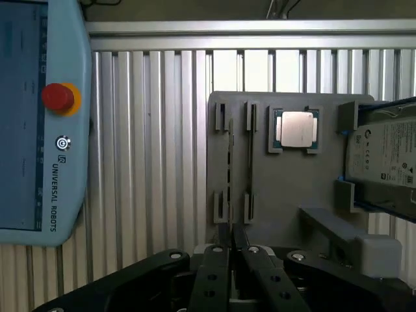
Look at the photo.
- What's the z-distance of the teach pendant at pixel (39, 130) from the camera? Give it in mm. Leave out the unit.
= 292
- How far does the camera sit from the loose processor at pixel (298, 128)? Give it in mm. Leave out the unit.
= 305
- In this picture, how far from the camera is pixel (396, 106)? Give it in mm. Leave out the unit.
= 235
